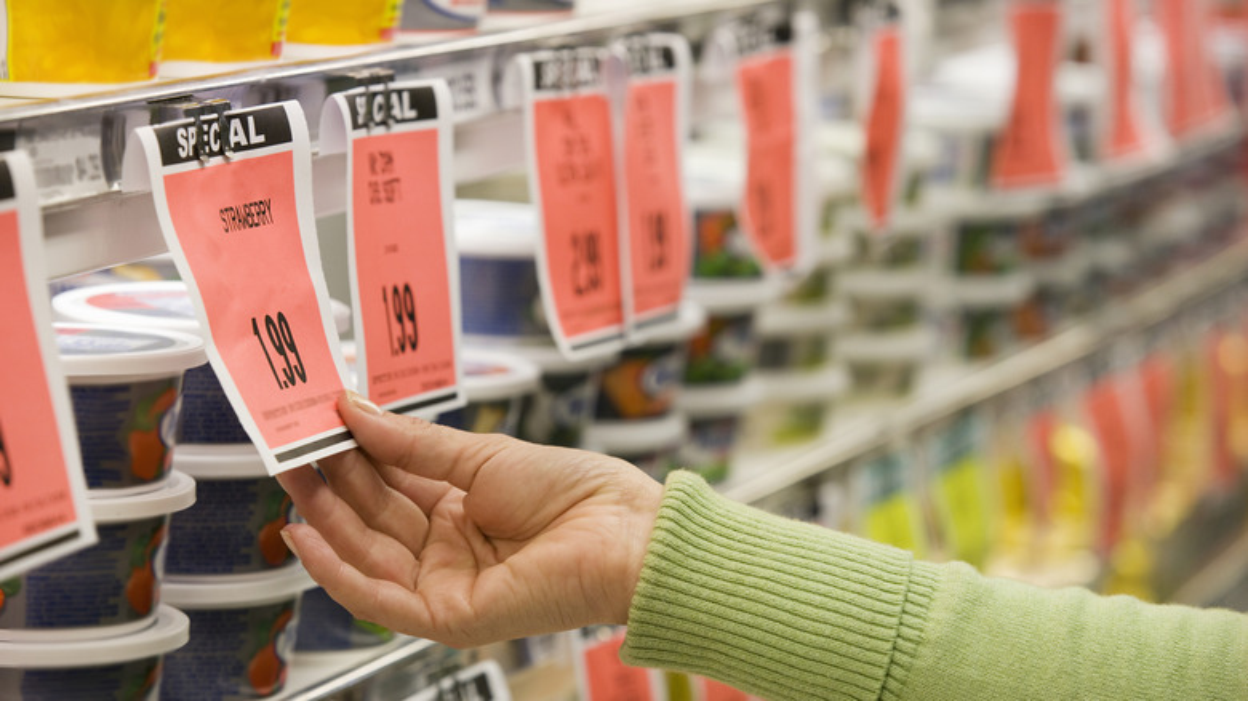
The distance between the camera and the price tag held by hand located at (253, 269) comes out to 0.926 metres.
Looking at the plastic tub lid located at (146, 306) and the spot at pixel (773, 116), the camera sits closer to the plastic tub lid located at (146, 306).
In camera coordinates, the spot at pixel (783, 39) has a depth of 1.340 metres.
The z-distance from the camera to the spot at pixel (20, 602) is 0.958 metres.
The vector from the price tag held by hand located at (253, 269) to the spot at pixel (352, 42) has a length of 0.157 metres.
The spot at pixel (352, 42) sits 1.035 metres from the camera.
